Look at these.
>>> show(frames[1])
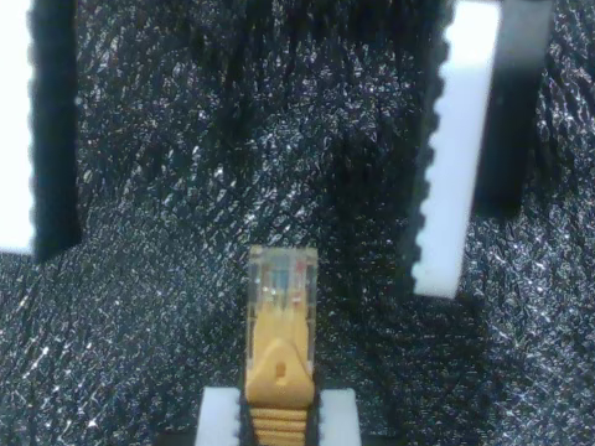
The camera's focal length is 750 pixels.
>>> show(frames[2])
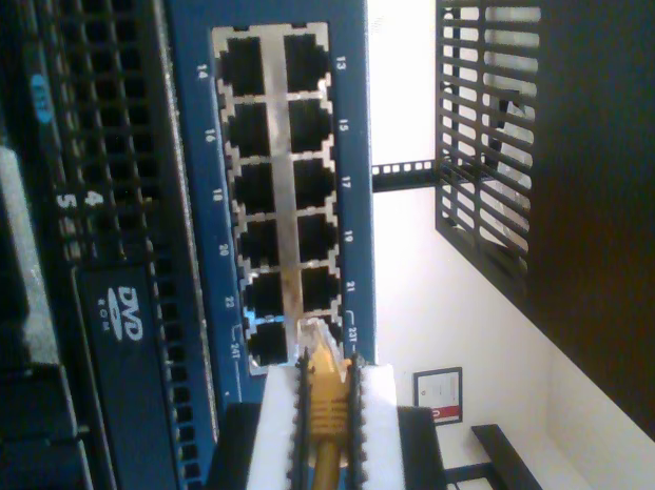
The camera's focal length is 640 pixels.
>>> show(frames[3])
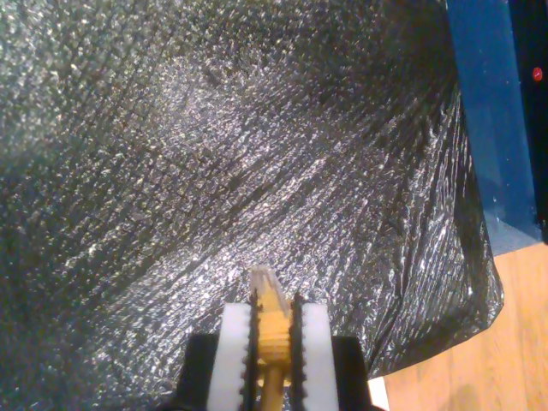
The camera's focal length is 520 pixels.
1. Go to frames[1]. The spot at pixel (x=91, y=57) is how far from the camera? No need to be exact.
39 centimetres
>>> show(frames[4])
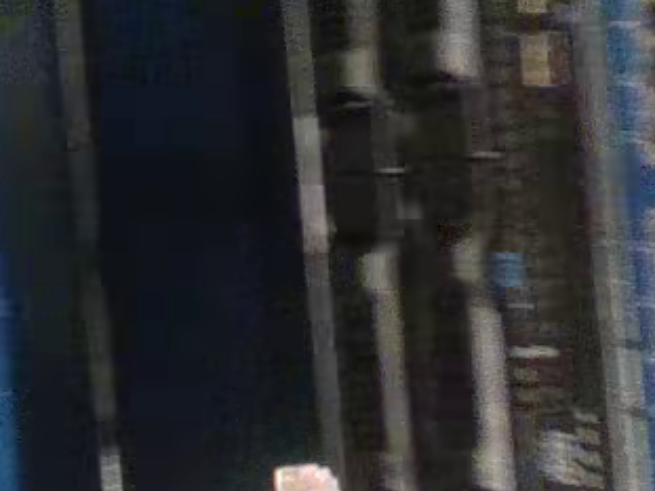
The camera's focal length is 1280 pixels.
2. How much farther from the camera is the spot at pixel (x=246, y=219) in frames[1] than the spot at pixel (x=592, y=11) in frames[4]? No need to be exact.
5 centimetres
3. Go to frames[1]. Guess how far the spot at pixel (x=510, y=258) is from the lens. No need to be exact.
35 centimetres
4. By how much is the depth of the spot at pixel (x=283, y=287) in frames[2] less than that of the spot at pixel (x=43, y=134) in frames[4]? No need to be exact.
26 centimetres
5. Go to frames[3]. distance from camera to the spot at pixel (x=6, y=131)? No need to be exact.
32 centimetres
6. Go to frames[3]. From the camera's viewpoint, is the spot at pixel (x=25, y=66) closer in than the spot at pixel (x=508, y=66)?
yep
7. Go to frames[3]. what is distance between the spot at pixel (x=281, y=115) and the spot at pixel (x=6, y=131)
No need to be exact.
17 centimetres
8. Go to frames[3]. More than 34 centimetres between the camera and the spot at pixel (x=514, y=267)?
yep
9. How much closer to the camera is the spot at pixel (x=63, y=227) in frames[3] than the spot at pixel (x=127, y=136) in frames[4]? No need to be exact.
9 centimetres
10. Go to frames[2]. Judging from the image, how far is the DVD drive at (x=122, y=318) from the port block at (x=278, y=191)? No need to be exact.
5 centimetres
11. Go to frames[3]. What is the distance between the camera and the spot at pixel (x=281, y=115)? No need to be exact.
35 centimetres
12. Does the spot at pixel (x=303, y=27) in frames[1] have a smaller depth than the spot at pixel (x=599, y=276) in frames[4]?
nope
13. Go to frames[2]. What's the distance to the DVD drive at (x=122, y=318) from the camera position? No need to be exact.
15 centimetres
